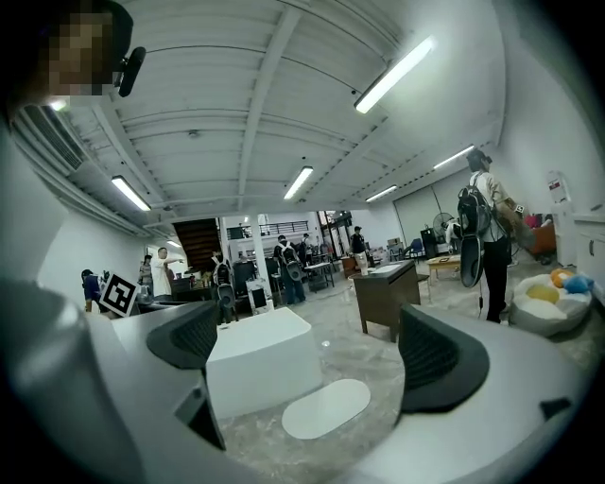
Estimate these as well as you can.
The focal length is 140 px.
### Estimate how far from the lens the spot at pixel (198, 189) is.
approximately 250 centimetres

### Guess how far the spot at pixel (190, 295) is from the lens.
approximately 256 centimetres

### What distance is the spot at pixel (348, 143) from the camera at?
approximately 220 centimetres

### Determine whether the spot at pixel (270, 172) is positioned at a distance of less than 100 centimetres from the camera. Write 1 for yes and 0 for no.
0

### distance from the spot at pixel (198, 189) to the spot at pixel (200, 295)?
approximately 231 centimetres

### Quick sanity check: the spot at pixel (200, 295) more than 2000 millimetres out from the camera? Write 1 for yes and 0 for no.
1

